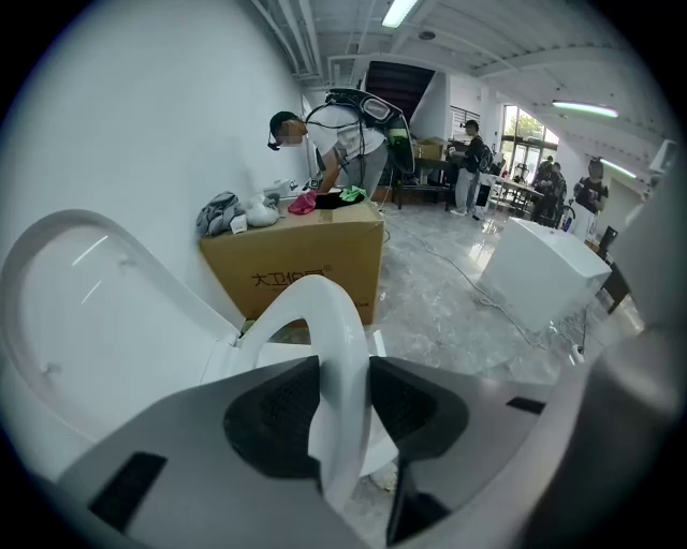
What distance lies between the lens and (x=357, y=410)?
8.4 cm

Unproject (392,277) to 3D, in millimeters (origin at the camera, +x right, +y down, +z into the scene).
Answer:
(413, 1, 1381)

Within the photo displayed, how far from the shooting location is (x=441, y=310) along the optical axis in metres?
1.073

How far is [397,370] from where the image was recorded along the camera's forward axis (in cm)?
7.5

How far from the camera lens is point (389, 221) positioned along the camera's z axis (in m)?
2.369

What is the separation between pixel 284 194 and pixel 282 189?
0.056m

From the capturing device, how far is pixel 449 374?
0.060 meters

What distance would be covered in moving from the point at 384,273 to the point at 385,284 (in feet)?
0.468

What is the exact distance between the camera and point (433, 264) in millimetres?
1505

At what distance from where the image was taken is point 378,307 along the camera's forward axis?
1.140 meters

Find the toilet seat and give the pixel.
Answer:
(329, 322)

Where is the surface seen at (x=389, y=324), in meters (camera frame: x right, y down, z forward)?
(0.290, 0.311, 1.024)

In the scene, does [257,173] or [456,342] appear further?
[257,173]

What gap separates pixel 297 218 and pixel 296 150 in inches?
100.82

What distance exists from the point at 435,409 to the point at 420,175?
365.8cm

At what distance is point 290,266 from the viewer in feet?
2.273

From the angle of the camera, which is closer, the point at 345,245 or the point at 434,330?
the point at 345,245

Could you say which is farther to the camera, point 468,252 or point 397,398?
point 468,252
